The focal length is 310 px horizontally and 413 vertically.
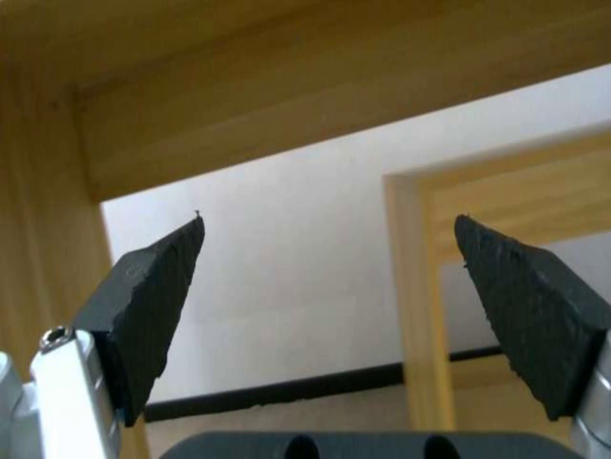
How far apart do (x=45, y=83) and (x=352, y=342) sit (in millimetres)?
834

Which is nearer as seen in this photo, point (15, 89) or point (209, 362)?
point (15, 89)

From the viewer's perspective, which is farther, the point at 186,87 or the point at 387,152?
the point at 387,152

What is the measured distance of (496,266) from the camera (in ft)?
0.326

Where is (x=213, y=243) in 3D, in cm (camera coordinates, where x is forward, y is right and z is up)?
(93.1, -28.1, -3.4)

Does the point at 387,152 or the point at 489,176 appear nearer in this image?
the point at 489,176

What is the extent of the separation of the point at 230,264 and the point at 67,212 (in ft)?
1.415

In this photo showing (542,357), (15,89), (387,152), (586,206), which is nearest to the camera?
(542,357)

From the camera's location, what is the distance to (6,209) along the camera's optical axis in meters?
0.479

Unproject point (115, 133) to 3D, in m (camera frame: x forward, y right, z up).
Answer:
(0.637, -0.399, 0.149)

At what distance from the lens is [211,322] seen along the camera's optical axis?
3.179ft

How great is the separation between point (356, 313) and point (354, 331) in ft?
0.132

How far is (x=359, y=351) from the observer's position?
2.952 ft

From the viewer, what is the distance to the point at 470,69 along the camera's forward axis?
525mm

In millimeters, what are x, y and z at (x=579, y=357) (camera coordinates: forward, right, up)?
(72, 64, -23)

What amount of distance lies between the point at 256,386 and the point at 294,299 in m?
0.254

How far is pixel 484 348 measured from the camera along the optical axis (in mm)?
839

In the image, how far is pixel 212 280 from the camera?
94.8 cm

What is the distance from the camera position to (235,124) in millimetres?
598

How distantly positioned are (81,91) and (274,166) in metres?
0.452

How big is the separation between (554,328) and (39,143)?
28.44 inches

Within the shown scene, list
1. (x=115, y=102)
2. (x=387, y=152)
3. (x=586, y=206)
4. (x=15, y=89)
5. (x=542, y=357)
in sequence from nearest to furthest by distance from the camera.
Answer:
(x=542, y=357)
(x=586, y=206)
(x=15, y=89)
(x=115, y=102)
(x=387, y=152)

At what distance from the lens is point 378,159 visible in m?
0.825
